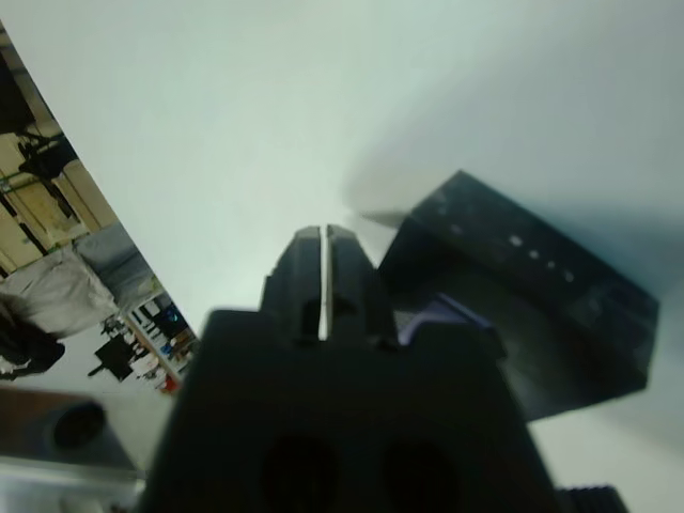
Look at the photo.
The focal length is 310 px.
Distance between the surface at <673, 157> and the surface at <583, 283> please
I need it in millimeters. The distance is about 30 mm.
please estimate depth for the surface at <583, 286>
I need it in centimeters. Depth: 7.2 cm.
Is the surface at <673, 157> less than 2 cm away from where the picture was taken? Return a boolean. False
